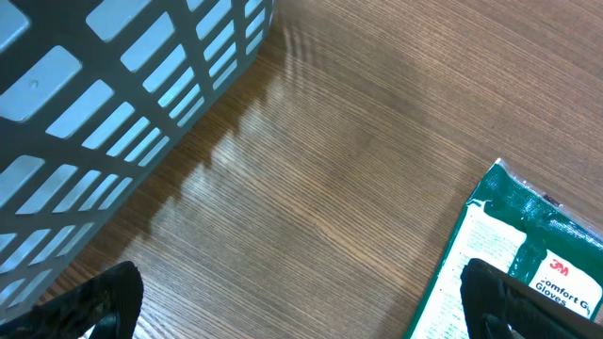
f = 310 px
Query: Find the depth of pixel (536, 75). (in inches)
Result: The camera is 11.9 inches from pixel (536, 75).
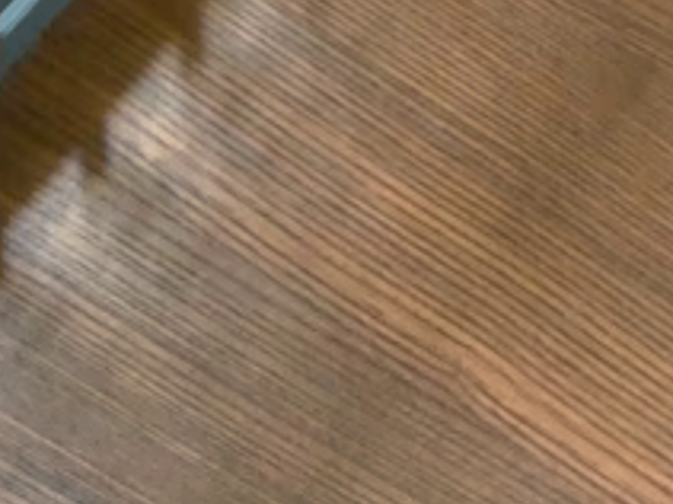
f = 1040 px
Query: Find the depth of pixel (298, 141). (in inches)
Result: The camera is 10.4 inches from pixel (298, 141).
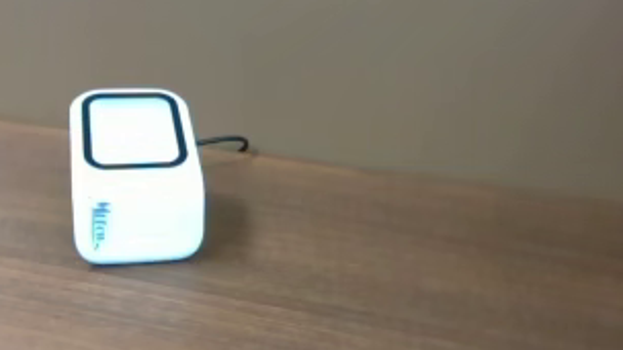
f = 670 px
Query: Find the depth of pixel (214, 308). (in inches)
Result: The camera is 16.4 inches from pixel (214, 308).
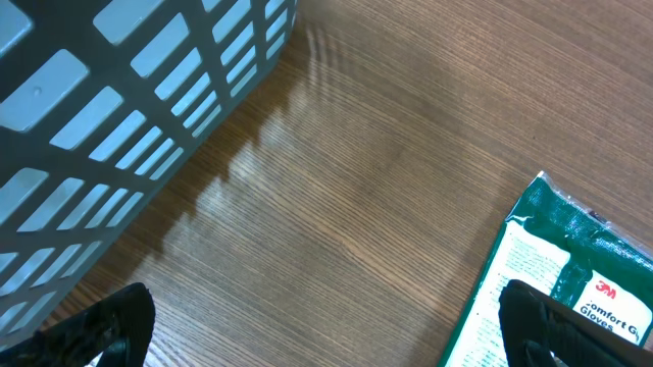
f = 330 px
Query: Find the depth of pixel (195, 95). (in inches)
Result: The camera is 6.9 inches from pixel (195, 95).
